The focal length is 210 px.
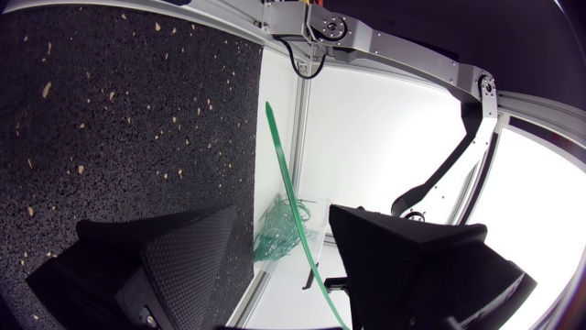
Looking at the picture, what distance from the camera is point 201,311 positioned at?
70 millimetres

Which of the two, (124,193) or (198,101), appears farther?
(198,101)

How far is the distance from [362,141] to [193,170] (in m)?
0.63

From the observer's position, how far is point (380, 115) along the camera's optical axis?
668mm

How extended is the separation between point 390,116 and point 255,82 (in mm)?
530

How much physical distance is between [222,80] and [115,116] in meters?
0.15

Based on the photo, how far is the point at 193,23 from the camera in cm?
16.7

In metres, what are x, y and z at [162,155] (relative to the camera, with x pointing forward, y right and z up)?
(0.175, -0.116, -0.001)

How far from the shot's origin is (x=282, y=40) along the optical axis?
0.31 metres

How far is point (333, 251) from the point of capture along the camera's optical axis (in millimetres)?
826

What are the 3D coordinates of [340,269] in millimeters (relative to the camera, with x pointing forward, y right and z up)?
(726, 224, -463)

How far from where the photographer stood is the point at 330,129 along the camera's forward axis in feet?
2.41

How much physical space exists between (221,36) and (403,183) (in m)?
0.78

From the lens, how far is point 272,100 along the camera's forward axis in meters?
0.47

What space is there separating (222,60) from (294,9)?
0.445ft

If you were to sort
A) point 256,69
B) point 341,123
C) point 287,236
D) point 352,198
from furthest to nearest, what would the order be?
point 352,198 → point 341,123 → point 287,236 → point 256,69

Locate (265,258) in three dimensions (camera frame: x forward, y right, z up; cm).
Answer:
(50.9, -5.2, -28.0)

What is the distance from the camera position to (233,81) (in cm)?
27.2

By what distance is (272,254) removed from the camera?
49.6 centimetres

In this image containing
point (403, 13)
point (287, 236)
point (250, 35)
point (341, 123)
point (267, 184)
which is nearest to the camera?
point (250, 35)

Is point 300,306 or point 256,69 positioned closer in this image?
point 256,69

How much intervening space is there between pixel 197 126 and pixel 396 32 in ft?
9.38

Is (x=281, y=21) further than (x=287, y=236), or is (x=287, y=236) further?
(x=287, y=236)
